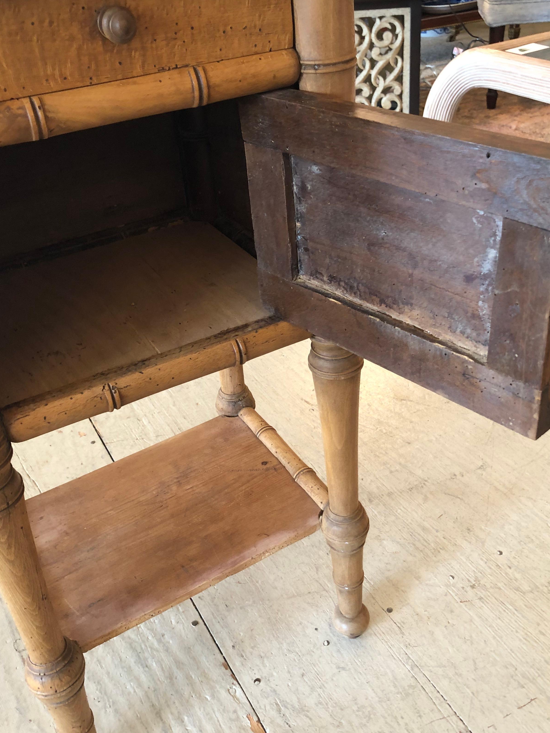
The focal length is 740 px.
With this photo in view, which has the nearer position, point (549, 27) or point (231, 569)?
point (231, 569)

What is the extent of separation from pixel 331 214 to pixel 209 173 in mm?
400

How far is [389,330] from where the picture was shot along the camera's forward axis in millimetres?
520

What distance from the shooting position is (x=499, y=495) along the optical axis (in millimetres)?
1010

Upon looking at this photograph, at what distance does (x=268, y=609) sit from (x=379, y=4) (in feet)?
4.67

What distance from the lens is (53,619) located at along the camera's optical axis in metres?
0.66

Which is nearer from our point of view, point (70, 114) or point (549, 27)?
point (70, 114)

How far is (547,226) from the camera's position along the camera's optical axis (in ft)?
1.24

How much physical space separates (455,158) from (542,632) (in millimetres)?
618

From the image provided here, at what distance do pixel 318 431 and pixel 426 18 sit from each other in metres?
2.40

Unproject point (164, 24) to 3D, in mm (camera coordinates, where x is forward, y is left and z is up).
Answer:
(503, 76, 235)

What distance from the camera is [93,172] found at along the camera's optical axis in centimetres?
88

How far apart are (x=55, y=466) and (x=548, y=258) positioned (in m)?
0.92

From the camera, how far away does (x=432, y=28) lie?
2928 millimetres

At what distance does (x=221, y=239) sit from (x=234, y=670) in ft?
1.61

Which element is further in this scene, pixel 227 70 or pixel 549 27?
pixel 549 27

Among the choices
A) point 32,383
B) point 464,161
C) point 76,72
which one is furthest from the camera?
point 32,383

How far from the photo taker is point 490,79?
1.20 metres

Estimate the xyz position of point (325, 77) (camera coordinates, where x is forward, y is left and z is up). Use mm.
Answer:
(574, -40, 226)

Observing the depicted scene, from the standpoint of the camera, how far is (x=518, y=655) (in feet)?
2.65

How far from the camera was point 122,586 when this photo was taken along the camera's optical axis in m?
0.77

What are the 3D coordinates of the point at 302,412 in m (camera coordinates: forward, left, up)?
(1.20, -0.05, -0.07)

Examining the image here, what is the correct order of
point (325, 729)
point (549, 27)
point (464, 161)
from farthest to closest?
point (549, 27), point (325, 729), point (464, 161)
